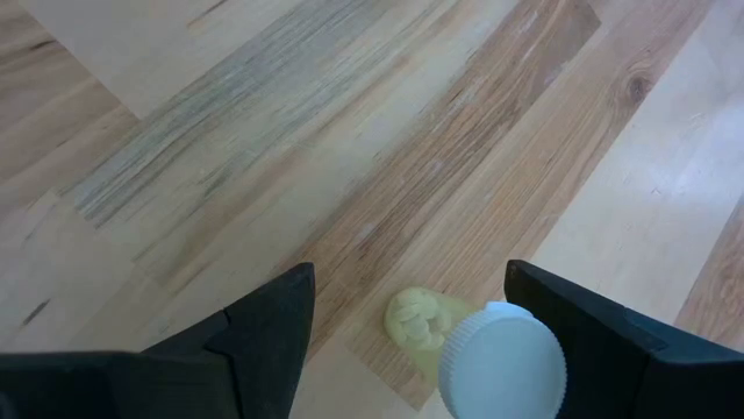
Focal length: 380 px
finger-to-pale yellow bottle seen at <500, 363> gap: 1.7 inches
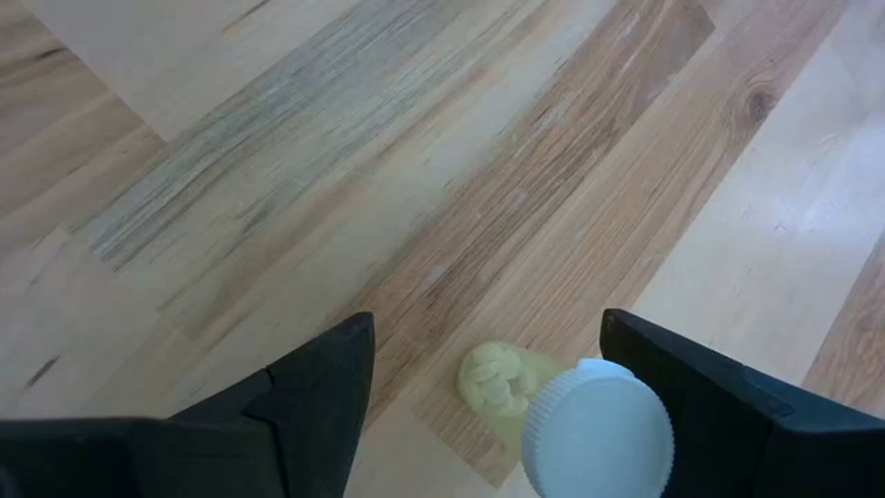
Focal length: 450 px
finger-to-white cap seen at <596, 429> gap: 1.8 inches
